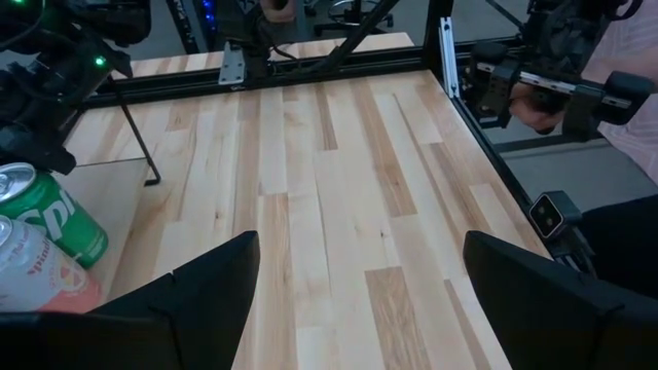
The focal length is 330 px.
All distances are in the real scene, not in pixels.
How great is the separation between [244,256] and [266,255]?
0.345 meters

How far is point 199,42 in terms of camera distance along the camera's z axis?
6.706 ft

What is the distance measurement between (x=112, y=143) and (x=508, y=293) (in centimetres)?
66.8

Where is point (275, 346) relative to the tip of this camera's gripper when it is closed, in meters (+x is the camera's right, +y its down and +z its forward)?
(-0.070, 0.149, 0.239)

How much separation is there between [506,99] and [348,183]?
235mm

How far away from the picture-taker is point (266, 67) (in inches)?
26.60

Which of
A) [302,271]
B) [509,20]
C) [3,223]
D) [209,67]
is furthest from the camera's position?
[509,20]

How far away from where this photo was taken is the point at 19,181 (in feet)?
0.956

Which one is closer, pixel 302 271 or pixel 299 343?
pixel 299 343

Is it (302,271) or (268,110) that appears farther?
(268,110)

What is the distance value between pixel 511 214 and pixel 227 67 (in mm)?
595

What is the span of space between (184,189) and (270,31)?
343 millimetres

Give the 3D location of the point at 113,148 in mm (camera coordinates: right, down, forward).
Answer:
(-378, -67, 572)

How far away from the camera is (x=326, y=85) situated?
0.682 m

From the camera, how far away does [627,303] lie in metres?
0.061

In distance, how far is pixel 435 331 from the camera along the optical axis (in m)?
0.356

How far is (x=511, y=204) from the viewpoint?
1.534ft

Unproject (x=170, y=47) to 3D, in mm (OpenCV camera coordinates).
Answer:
(-1162, -1002, 2373)

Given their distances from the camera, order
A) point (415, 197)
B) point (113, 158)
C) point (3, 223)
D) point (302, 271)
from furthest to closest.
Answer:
point (113, 158) → point (415, 197) → point (302, 271) → point (3, 223)

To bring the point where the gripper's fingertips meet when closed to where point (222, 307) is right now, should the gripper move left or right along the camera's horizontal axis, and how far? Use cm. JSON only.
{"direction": "left", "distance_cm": 3.6}

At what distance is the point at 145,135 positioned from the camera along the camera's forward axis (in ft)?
1.936

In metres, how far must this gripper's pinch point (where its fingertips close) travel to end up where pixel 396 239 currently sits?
0.337

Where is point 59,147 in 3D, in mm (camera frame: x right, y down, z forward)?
(-268, -39, 323)

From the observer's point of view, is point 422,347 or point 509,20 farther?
point 509,20

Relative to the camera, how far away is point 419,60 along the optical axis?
0.713m

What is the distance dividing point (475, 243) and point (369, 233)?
344mm

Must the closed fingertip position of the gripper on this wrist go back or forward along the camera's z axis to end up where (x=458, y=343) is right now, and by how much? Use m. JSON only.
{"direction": "forward", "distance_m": 0.237}
